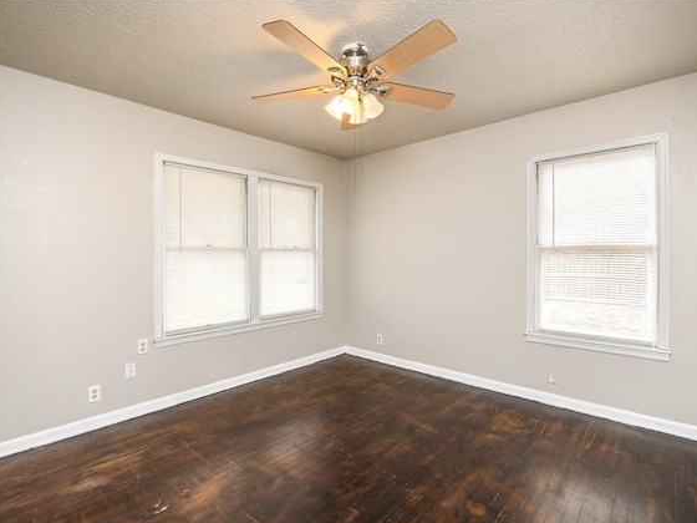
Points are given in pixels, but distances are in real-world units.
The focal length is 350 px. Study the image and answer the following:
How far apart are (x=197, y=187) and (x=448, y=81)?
2.49 metres

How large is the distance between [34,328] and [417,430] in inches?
117

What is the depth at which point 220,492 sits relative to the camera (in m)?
2.08

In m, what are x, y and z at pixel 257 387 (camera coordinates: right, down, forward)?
(-0.96, 1.33, 3.69)

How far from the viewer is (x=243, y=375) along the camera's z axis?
3.82m

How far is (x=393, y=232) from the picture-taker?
441cm

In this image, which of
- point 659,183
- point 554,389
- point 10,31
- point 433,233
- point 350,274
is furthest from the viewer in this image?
point 350,274

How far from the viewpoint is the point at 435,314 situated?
4.00 meters

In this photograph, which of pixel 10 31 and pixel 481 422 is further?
pixel 481 422

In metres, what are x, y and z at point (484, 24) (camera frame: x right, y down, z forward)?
(0.79, -1.36, 1.99)

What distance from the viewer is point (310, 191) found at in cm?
457

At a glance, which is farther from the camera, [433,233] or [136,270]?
[433,233]

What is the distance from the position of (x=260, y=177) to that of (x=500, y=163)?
8.43 feet

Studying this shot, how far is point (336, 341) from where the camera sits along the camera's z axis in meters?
4.85

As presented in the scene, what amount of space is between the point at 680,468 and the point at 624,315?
3.59 feet

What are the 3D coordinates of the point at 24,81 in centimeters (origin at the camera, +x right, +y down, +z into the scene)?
(-233, -129, 256)

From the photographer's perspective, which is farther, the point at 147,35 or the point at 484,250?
the point at 484,250

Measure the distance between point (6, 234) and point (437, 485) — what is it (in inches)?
132

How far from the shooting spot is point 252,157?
389cm

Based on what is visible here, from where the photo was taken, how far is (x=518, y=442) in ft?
8.40

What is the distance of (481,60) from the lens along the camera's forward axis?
2.35 m

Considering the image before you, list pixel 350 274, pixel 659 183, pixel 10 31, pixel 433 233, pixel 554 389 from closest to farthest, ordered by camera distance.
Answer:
pixel 10 31 → pixel 659 183 → pixel 554 389 → pixel 433 233 → pixel 350 274

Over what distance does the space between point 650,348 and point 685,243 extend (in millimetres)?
840
